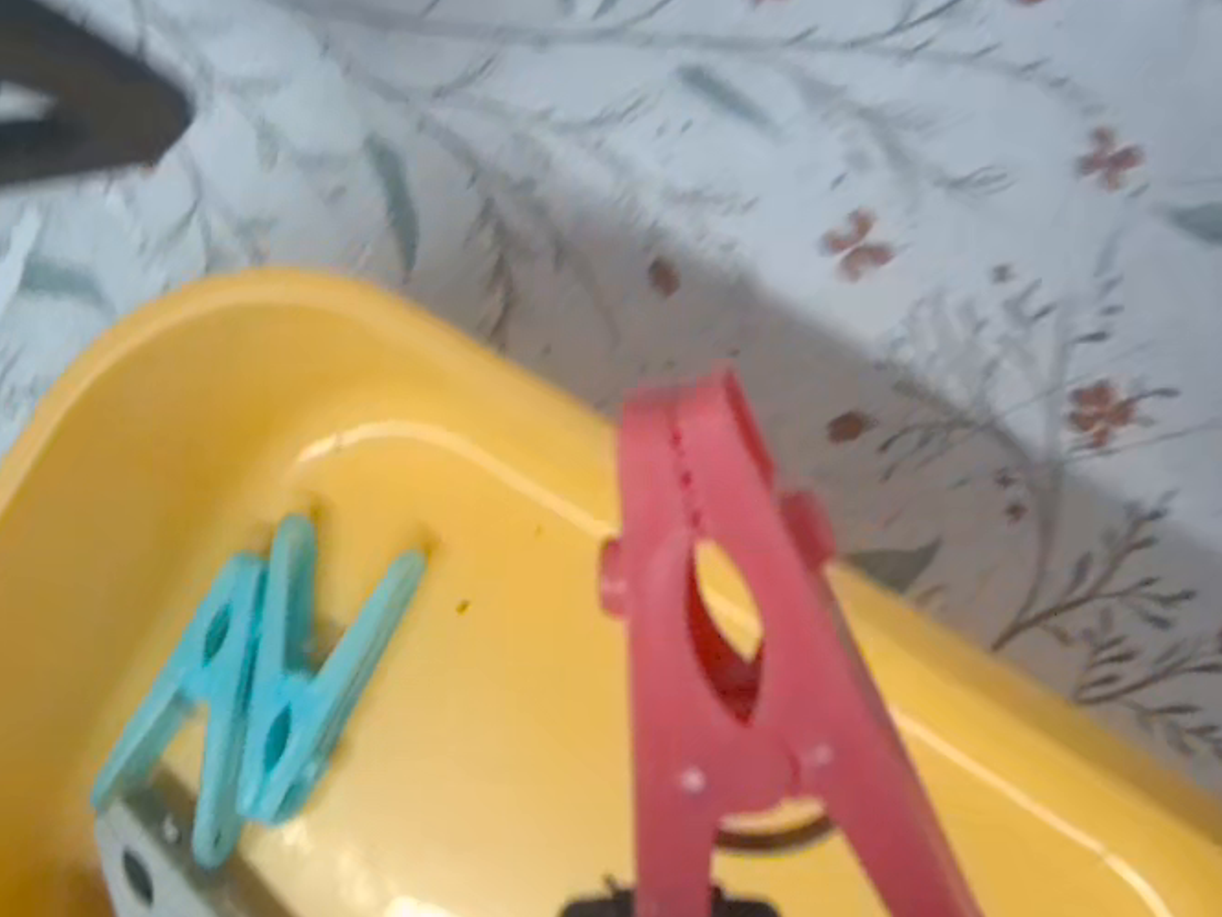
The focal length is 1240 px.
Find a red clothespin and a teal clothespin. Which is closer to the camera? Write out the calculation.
Red clothespin: pixel (761, 732), depth ≈ 8.4 cm
Teal clothespin: pixel (210, 671), depth ≈ 25.1 cm
Compare the depths: 8.4 < 25.1
Answer: red clothespin
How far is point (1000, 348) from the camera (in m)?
0.257
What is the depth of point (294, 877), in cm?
25.2
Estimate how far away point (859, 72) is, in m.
0.276
